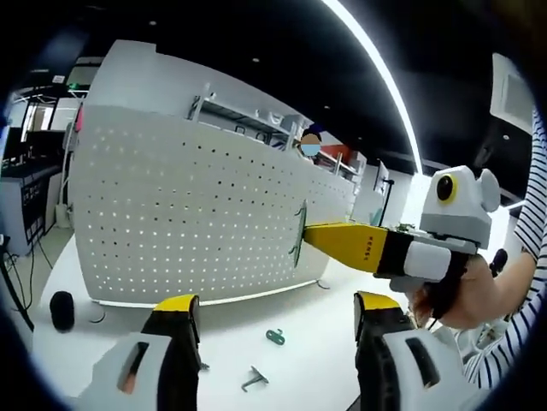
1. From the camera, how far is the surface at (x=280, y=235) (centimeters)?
43.4 cm
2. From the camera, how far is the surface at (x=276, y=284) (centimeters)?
48.8 cm
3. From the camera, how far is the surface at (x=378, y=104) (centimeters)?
236.0 cm
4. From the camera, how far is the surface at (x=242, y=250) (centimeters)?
38.0 cm
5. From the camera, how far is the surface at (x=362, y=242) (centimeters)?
9.0 cm
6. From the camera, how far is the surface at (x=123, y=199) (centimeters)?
21.0 cm
